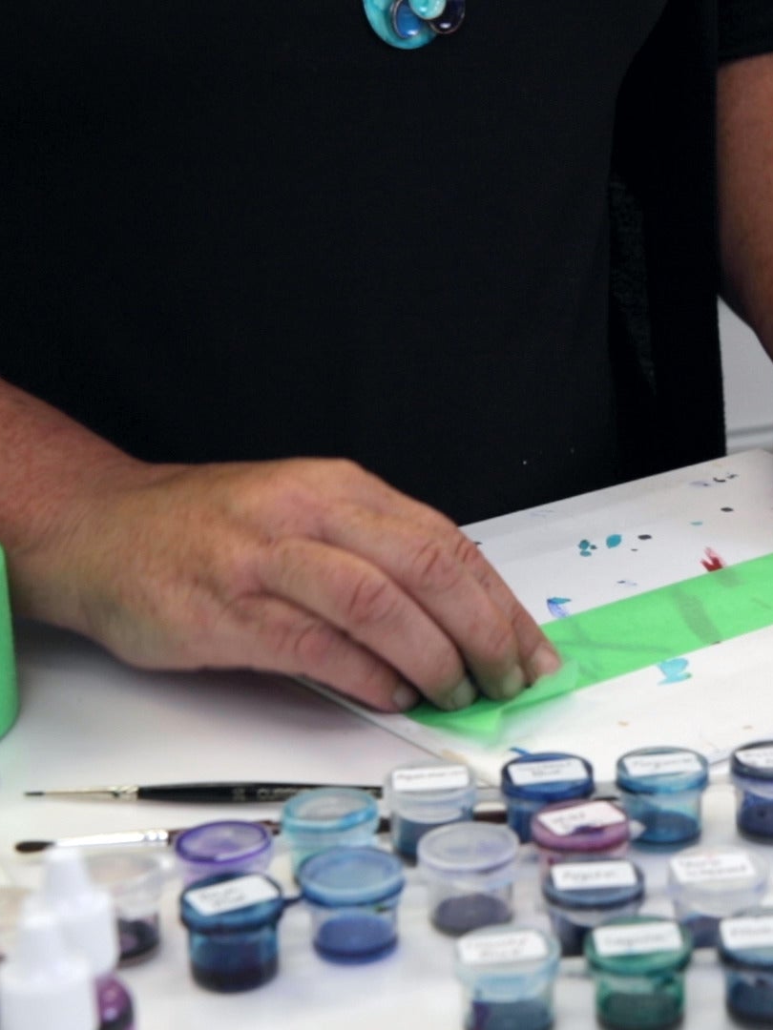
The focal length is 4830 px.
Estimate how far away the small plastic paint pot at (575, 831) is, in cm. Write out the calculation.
Edge pixels: (532, 842), (630, 823)
True size ≈ 2.8 cm
Apparent size = sqrt((630 - 532)^2 + (842 - 823)^2) = 100 px
Distance from the camera = focal length * true size / apparent size = 4830 * 2.8 / 100 = 135.2 cm
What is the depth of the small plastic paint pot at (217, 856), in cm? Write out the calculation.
Edge pixels: (174, 853), (273, 836)
True size ≈ 2.9 cm
Apparent size = sqrt((273 - 174)^2 + (853 - 836)^2) = 100 px
Distance from the camera = focal length * true size / apparent size = 4830 * 2.9 / 100 = 140.1 cm
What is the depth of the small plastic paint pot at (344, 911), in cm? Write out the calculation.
Edge pixels: (348, 846), (348, 962)
True size ≈ 3.2 cm
Apparent size = 962 - 846 = 116 px
Distance from the camera = focal length * true size / apparent size = 4830 * 3.2 / 116 = 133.2 cm
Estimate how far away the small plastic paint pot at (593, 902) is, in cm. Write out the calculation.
Edge pixels: (543, 896), (644, 896)
True size ≈ 2.8 cm
Apparent size = 644 - 543 = 101 px
Distance from the camera = focal length * true size / apparent size = 4830 * 2.8 / 101 = 133.9 cm
